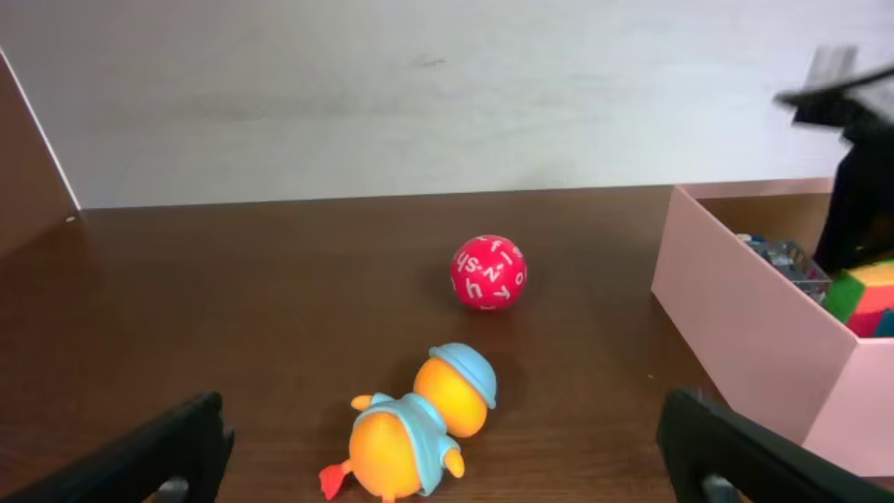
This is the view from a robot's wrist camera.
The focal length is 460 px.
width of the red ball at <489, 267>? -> 0.062 m
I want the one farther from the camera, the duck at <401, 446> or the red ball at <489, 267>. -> My answer is the red ball.
